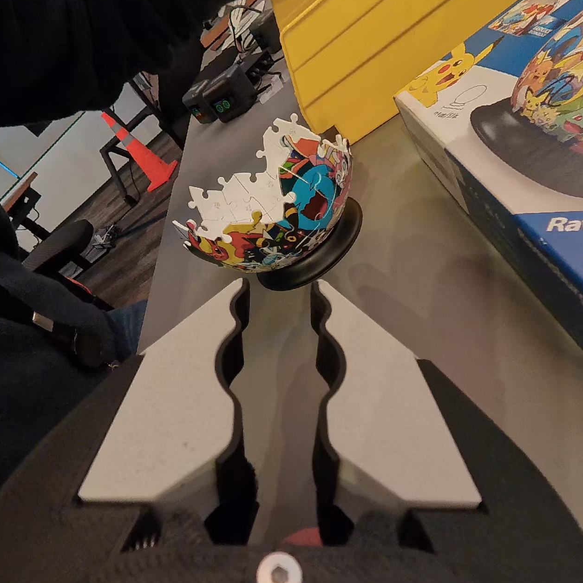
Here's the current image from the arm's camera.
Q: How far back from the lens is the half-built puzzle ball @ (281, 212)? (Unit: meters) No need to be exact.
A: around 0.20 meters
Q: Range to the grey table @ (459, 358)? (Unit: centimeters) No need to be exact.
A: around 16 centimeters
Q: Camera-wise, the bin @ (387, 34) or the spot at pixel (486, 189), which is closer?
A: the spot at pixel (486, 189)
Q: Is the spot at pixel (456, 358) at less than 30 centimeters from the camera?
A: yes
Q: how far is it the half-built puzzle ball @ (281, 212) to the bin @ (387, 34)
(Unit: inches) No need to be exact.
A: around 7 inches
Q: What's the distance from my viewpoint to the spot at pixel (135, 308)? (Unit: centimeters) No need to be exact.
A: around 44 centimeters
